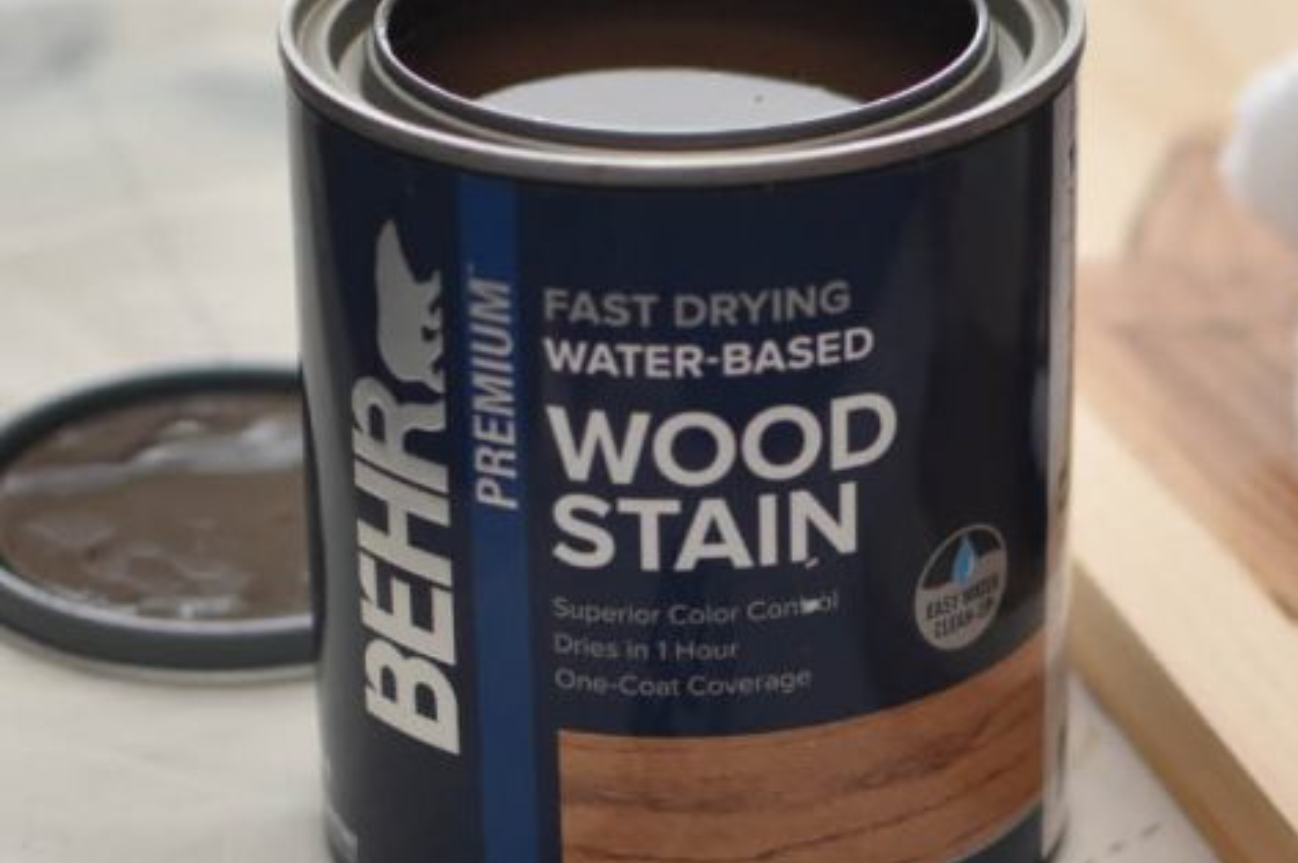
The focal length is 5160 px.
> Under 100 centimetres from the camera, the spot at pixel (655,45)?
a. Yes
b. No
a
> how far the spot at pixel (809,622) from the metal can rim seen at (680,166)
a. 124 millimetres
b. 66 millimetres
b
